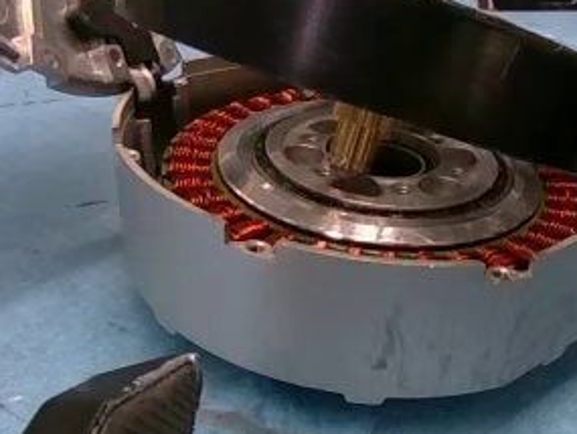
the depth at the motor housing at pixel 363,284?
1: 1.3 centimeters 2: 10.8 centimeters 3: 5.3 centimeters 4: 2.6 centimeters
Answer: 2: 10.8 centimeters
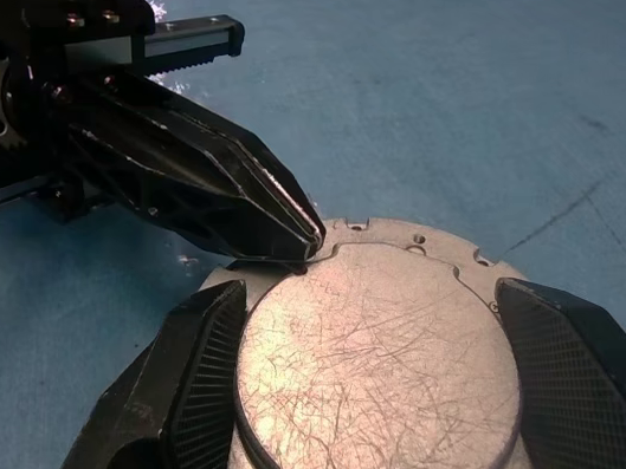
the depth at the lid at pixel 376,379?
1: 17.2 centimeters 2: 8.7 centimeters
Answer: 2: 8.7 centimeters
